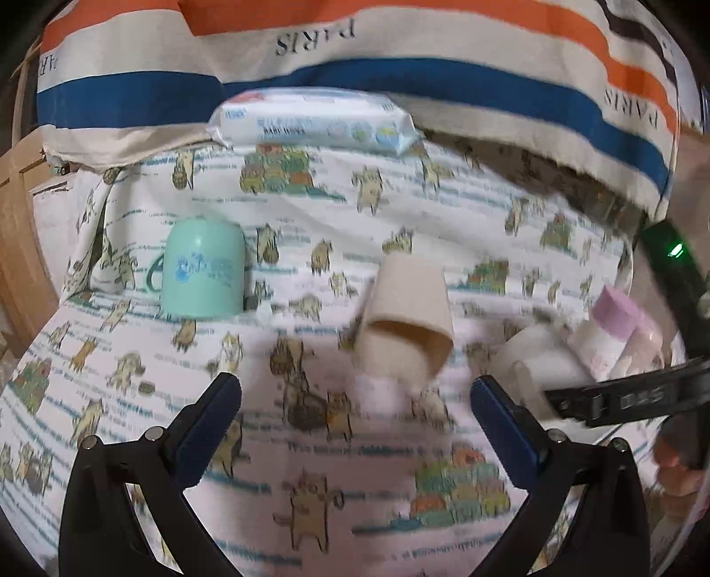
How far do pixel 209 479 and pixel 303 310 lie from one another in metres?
0.178

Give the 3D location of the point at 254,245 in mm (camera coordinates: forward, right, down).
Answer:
(292, -111, -58)

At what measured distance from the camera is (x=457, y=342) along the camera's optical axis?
264 millimetres

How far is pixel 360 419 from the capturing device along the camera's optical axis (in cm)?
18.0

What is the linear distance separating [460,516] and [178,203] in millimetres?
374

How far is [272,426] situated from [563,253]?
0.459 metres

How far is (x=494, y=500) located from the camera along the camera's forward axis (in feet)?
0.426

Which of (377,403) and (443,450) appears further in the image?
(377,403)

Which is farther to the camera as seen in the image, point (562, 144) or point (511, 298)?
point (511, 298)

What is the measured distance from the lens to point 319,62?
0.250 m

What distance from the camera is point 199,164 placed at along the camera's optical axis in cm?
22.1

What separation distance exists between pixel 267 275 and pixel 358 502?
9.92 inches

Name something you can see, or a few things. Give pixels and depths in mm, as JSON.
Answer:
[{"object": "striped bag", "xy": [400, 76], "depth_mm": 252}, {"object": "cat-print cloth", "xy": [311, 213], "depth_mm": 276}]

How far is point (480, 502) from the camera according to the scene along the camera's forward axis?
130 millimetres

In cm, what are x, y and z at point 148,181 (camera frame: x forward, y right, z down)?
(21.8, -22.6, -12.7)

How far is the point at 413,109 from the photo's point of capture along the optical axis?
29.1cm

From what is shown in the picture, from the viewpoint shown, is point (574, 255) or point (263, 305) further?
point (574, 255)

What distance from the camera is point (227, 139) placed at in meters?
0.220
